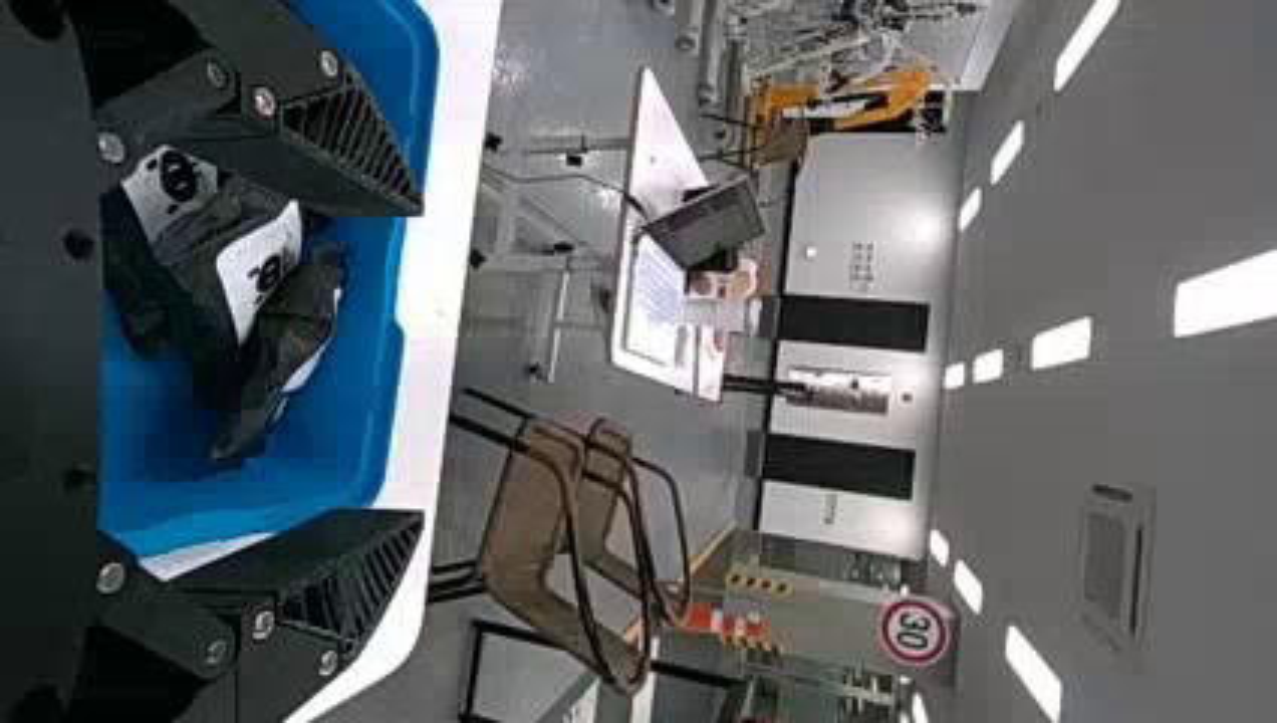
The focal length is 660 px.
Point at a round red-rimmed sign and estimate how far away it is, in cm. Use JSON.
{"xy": [917, 637], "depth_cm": 446.5}
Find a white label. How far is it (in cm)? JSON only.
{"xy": [260, 260], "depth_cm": 33.2}
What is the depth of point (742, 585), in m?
7.923
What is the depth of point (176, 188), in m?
0.304
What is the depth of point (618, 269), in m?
1.228
